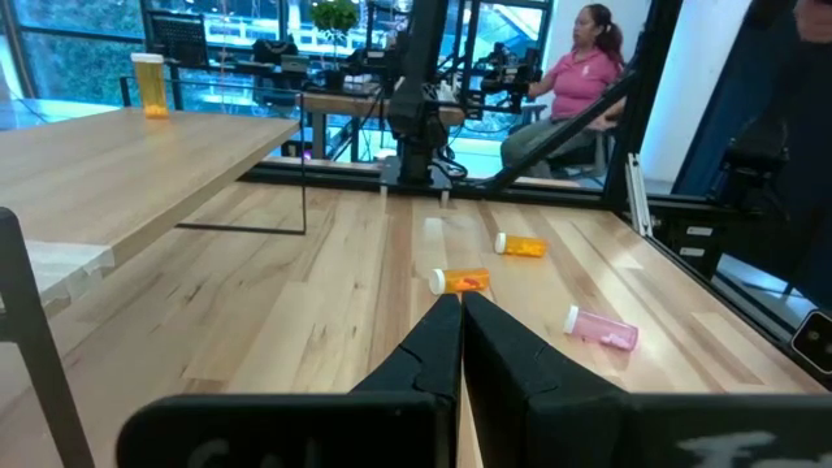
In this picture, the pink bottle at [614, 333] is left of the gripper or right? Right.
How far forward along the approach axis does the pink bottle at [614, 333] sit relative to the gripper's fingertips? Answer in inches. 9.7 inches.
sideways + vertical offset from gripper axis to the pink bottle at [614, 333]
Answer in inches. Right 6.8 inches, down 6.5 inches.
